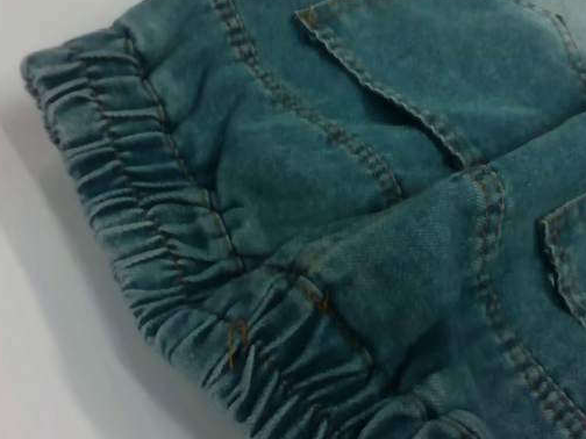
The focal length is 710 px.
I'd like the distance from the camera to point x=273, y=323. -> 9.9 inches.
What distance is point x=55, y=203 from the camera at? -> 11.3 inches.
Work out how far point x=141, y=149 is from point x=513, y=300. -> 6.3 inches.
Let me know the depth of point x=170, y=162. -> 11.5 inches.
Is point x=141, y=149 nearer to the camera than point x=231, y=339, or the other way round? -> Point x=231, y=339.
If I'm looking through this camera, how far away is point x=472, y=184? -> 11.1 inches.
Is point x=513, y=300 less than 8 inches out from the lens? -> No.
